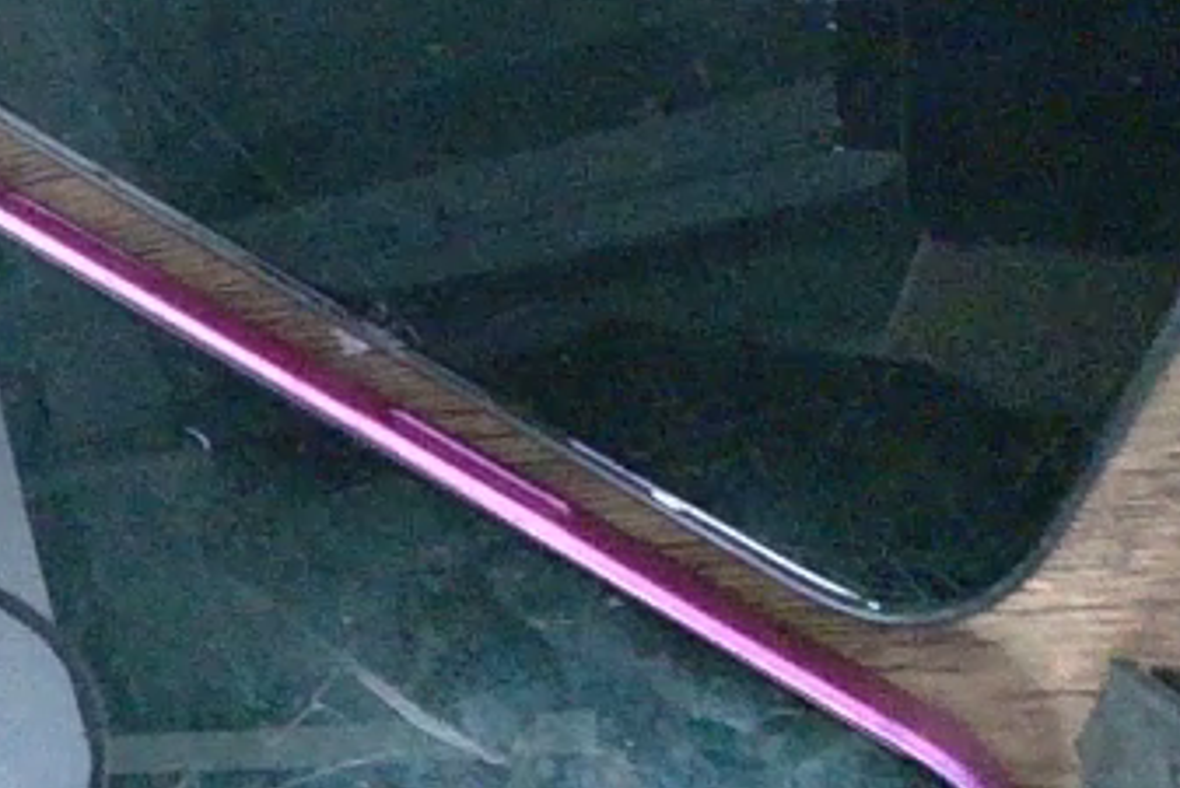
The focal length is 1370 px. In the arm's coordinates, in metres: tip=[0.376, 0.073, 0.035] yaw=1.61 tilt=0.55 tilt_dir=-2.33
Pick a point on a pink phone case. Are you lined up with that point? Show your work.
Pink phone case: at (835, 684)
Going straight down, the gripper lands at: (516, 678)
Gap right in the image ≈ 0.025 m
Gap up in the image ≈ 0.003 m
Image right, in the arm's axes = (cos(yaw), sin(yaw)) = (cos(1.61), sin(1.61)) = (-0.039, 0.999)
Image up, in the arm's axes = (-sin(yaw), cos(yaw)) = (-0.999, -0.039)
Move = gap right × image right + gap up × image up = 0.025 × (-0.039, 0.999) + 0.003 × (-0.999, -0.039) = (-0.004, 0.025) m
Target = tip + move = (0.376, 0.073) + (-0.004, 0.025) = (0.372, 0.098) m
Distance to move = √((-0.004)² + 0.025²) = 0.025 m
Lined up (within 0.02 m)? 0.025 ≥ 0.02, so no
